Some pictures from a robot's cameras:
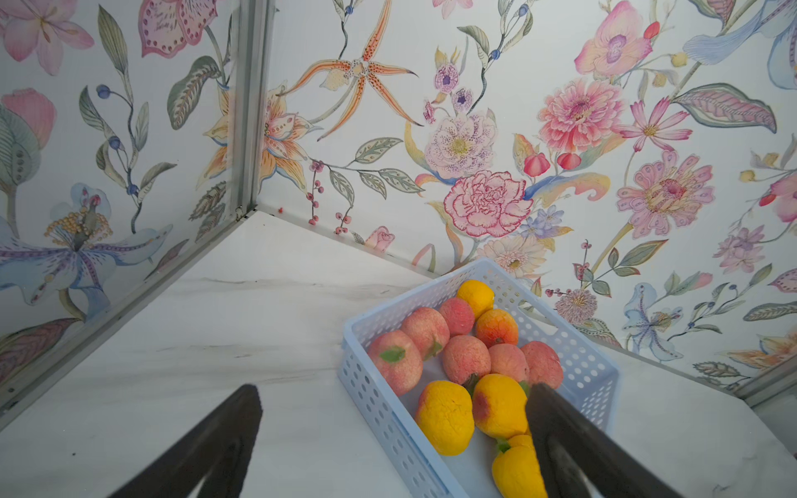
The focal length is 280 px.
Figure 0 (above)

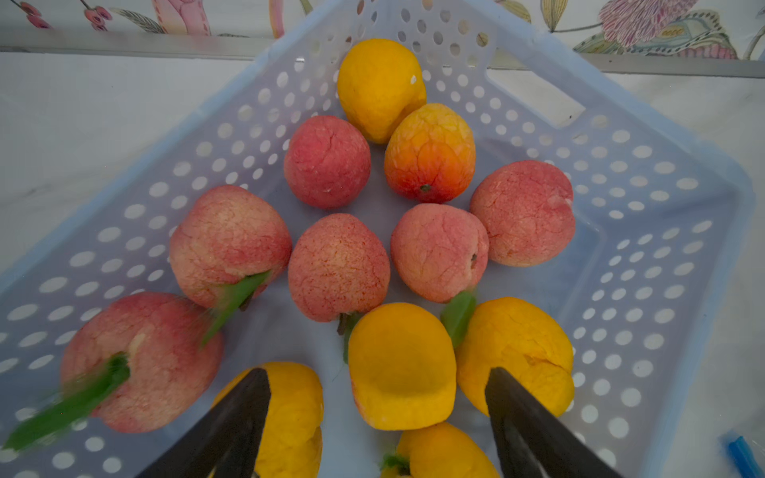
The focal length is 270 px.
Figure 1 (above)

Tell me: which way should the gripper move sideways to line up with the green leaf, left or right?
left

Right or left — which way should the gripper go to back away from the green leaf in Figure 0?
right

